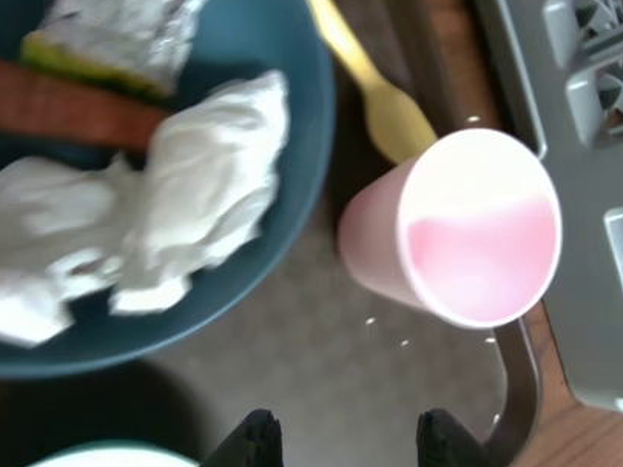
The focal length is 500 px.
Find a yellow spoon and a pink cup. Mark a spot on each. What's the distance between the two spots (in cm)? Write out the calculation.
Yellow spoon: at (400, 131), depth ≈ 26.4 cm
Pink cup: at (449, 236), depth ≈ 24.9 cm
Difference across the image ≈ 6.0 cm
Depth difference = 26.4 − 24.9 = 1.5 cm
Distance = √(difference across the image² + depth difference²) = √(6.0² + 1.5²) = 6.2 cm
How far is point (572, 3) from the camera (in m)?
0.24
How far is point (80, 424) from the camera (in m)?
0.21
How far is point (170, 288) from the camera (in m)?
0.17
